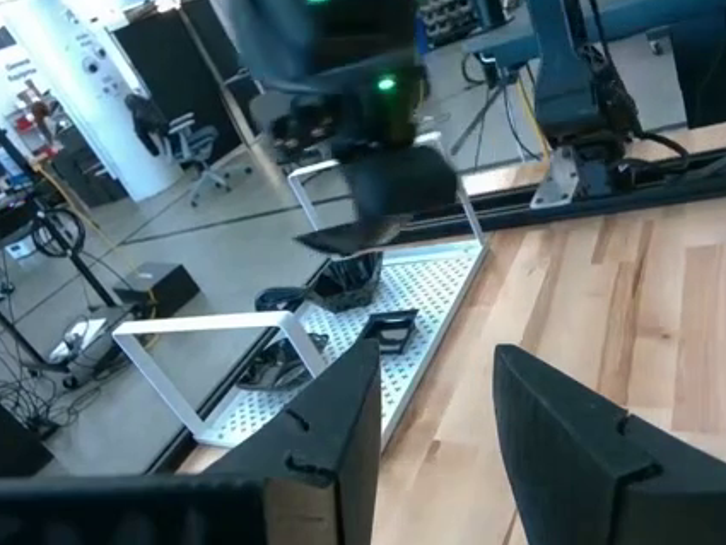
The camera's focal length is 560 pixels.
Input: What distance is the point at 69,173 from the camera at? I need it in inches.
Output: 200.0 in
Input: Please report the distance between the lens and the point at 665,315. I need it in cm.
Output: 44.3 cm
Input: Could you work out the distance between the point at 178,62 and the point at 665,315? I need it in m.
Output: 5.190 m
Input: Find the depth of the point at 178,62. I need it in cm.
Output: 490.9 cm
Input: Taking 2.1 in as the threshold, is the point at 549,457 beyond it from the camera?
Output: yes
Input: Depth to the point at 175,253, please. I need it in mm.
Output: 4172 mm
